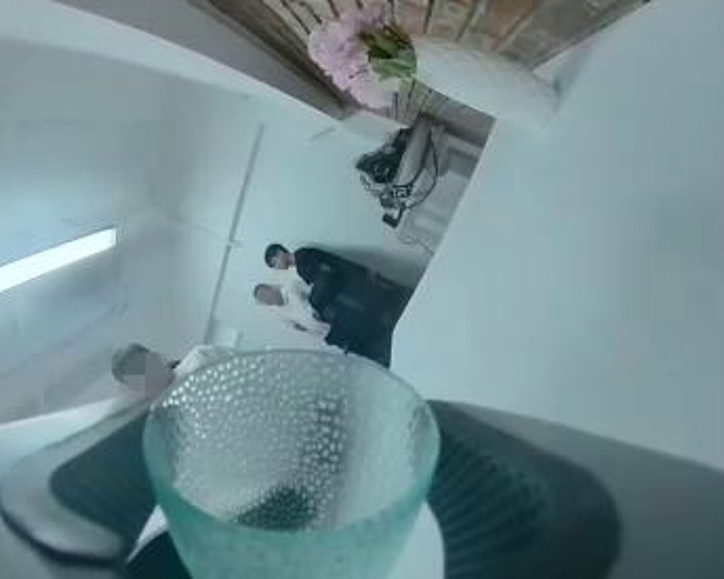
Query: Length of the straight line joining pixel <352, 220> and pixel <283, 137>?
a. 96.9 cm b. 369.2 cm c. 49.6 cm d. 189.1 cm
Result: a
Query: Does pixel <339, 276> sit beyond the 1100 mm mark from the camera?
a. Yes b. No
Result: a
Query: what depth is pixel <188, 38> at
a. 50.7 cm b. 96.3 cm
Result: a
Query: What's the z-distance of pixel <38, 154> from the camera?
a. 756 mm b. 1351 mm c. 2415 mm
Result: b
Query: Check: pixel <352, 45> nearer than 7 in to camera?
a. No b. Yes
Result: a
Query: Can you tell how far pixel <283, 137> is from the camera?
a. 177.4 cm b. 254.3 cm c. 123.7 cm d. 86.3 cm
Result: b
